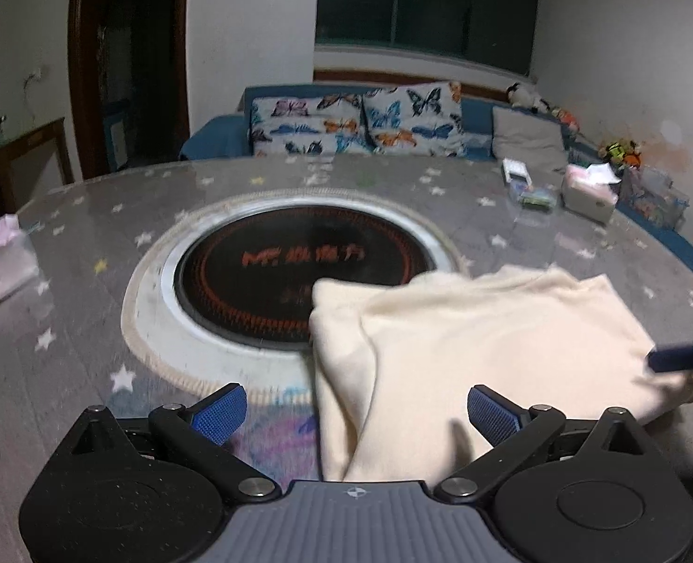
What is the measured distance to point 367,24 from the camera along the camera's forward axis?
2228 mm

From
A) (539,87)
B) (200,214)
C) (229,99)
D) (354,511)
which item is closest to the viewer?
(354,511)

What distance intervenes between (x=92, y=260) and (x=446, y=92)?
2.083 meters

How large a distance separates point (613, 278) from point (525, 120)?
2164mm

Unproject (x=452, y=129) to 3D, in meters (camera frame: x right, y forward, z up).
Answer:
(0.628, 1.896, 0.928)

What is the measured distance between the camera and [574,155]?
200.7 cm

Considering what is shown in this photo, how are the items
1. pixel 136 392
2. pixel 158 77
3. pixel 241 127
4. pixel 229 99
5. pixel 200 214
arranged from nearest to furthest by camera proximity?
1. pixel 136 392
2. pixel 200 214
3. pixel 241 127
4. pixel 229 99
5. pixel 158 77

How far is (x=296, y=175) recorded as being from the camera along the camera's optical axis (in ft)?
1.607

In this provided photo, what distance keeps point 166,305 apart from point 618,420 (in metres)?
0.288

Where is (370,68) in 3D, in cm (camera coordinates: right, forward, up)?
(16.0, 219.5, 155.8)

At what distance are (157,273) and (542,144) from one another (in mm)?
2452

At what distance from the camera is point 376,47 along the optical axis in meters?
2.221

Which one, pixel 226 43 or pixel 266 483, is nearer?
pixel 266 483

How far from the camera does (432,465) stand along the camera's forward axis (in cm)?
13.4

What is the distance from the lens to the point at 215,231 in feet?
1.156

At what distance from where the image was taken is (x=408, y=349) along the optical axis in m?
0.191

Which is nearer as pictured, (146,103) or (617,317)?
(617,317)

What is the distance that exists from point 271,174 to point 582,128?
2.748 m

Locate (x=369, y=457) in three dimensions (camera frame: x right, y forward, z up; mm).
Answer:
(10, 138, -76)

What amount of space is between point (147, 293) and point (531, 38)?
3655 millimetres

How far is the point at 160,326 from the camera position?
0.756 feet

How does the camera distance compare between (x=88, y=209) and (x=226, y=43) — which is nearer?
(x=88, y=209)

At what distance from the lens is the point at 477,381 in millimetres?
176
